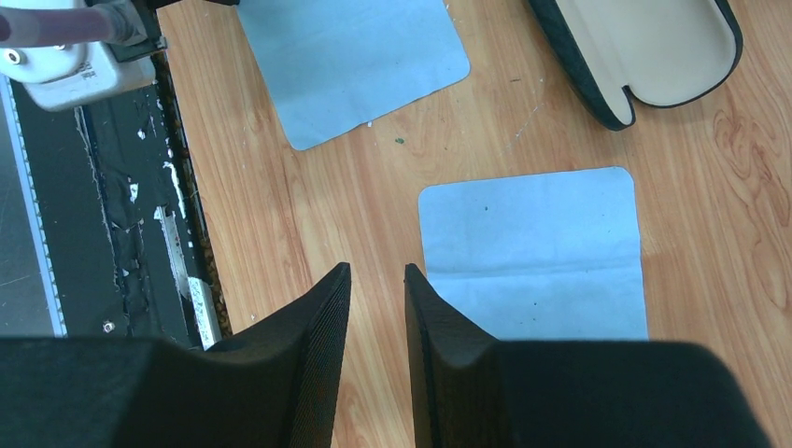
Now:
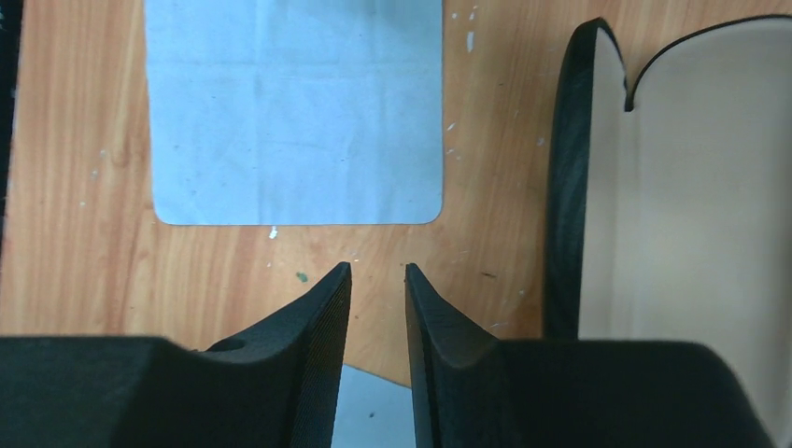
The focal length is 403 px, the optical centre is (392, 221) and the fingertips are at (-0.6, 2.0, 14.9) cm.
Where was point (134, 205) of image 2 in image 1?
[275, 150]
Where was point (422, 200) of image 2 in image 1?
[454, 62]
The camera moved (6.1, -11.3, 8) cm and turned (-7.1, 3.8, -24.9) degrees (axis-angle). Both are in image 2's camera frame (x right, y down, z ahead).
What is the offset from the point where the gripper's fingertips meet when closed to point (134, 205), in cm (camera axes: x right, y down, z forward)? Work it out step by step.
Match in image 1: (275, 150)
Lens distortion: small
Corrected for the turn = (275, 150) rotated by (7.1, -3.8, 24.9) degrees = (296, 45)
Shift in x = 296 - 134 = 162 px
Pixels from centre = 296 - 392 = -96 px
Depth = (focal length * move right - pixels from centre * move ahead) / shift = (403 * 6.1 - (-96) * 8) / 162 = (2458.3 - (-768)) / 162 = 3226.3 / 162 = 19.9 cm
Right of the camera ≈ -12.9 cm
Down from the camera ≈ -0.8 cm
From the fingertips = (right, down, depth) - fingertips = (-12.9, -0.8, 19.9) - (-0.6, 2.0, 14.9) = (-12.3, -2.8, 5.0) cm
Between the fingers? no
